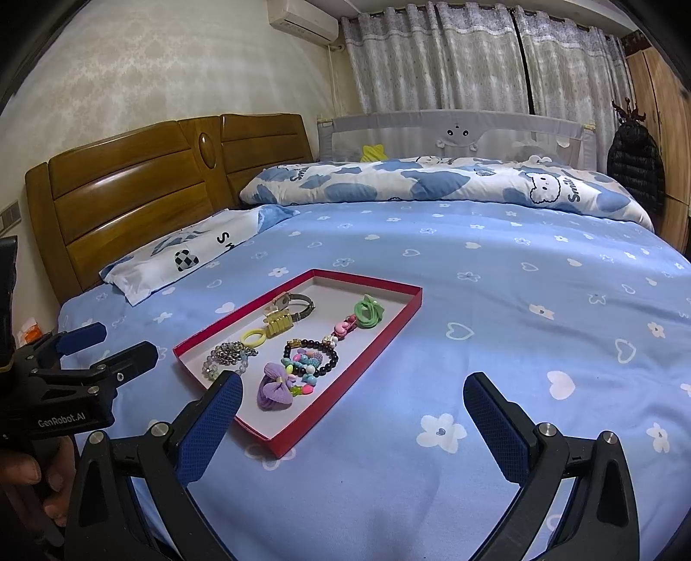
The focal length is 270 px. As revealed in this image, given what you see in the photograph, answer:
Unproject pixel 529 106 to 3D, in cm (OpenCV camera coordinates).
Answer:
(142.6, -151.1, 133.4)

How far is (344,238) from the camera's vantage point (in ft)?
2.162

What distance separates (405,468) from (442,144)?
1.670m

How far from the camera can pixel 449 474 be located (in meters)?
0.153

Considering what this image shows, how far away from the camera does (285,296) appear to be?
1.309ft

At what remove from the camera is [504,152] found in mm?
1229

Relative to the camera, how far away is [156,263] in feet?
1.864

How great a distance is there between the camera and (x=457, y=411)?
204 millimetres

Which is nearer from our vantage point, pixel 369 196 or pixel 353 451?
pixel 353 451

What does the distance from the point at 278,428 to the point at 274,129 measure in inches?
64.73

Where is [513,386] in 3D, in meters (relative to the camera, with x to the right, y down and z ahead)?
(0.160, 0.088, 0.214)

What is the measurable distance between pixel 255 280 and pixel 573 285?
1.994ft

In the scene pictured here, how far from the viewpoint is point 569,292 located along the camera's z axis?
32.9 centimetres

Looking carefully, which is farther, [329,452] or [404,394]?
[404,394]

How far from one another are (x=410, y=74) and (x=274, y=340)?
2.425m

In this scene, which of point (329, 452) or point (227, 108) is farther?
point (227, 108)

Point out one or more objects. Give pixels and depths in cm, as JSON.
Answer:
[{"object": "purple bow scrunchie", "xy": [277, 391], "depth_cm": 22.5}, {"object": "shallow red tray", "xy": [346, 380], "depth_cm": 23.6}]

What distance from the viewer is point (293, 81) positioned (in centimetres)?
144.8
